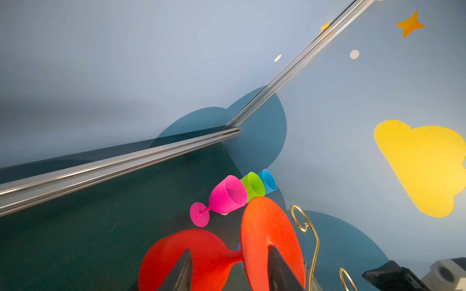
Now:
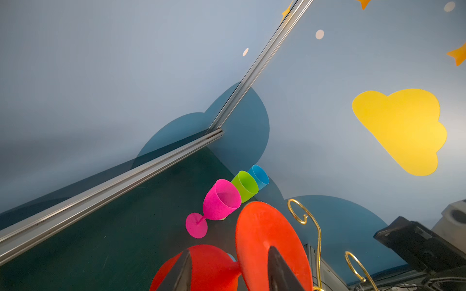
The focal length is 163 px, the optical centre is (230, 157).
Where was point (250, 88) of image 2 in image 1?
[274, 94]
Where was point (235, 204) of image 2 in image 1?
[240, 202]
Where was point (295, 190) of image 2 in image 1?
[299, 202]
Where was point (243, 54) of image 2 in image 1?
[275, 60]
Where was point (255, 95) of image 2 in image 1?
[277, 102]
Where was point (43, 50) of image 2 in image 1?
[112, 25]
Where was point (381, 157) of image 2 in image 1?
[394, 190]
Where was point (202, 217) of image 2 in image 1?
[205, 208]
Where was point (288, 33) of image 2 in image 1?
[323, 47]
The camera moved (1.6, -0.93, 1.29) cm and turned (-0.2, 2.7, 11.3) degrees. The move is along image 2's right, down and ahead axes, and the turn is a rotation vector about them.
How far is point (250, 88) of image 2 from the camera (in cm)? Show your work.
In image 1: (274, 94)
Lens distortion: small
Without the rotation = (274, 94) rotated by (0.2, -2.7, -11.3) degrees = (253, 87)
Parallax in x = 253 − 250 = 3 px, too small to triangulate
Depth by eye ≈ 67.7 cm
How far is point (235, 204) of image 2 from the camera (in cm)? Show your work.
In image 1: (240, 202)
Lens distortion: small
Without the rotation = (240, 202) rotated by (0.2, -2.7, -11.3) degrees = (241, 199)
Parallax in x = 241 − 235 = 6 px, too small to triangulate
Depth by eye ≈ 42.4 cm
